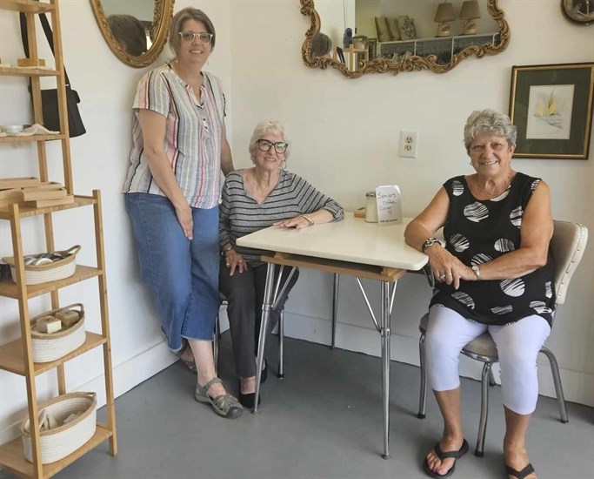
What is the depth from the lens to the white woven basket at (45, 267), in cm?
161.3
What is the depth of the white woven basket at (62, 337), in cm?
164.7
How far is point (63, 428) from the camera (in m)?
1.736
